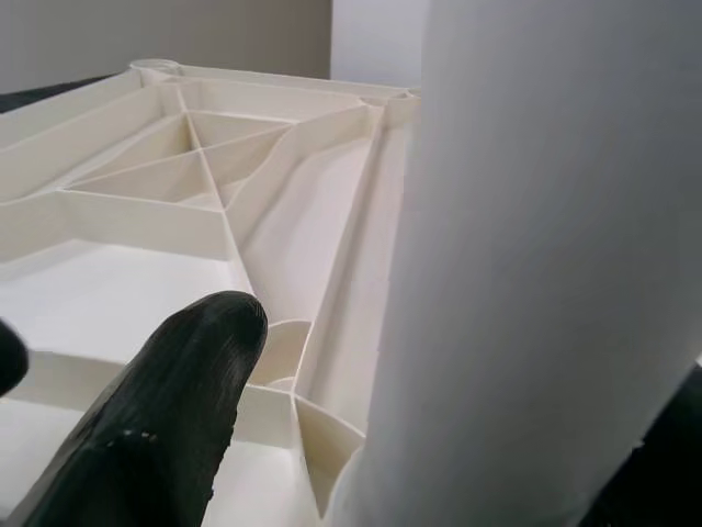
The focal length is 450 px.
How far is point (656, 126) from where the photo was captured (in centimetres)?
3.8

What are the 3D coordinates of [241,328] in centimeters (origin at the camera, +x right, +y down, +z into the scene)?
(-2.0, 1.4, 8.4)

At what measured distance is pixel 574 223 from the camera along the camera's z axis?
0.042 metres

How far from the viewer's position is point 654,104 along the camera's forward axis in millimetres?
37

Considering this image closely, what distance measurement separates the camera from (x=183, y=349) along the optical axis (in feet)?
0.224

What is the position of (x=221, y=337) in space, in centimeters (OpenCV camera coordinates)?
(-2.2, 1.4, 7.6)

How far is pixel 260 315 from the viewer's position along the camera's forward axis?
94mm

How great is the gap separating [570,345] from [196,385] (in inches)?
1.98

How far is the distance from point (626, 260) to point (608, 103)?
15mm

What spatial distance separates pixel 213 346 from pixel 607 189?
6.0 cm

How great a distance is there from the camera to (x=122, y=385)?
0.208ft

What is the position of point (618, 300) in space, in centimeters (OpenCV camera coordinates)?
(2.7, 0.4, 4.4)

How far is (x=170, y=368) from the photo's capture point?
0.064 m

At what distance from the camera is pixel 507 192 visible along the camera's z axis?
46mm

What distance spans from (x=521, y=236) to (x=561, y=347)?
13 millimetres

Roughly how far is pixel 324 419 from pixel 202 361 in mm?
59

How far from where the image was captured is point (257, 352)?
8.8 cm
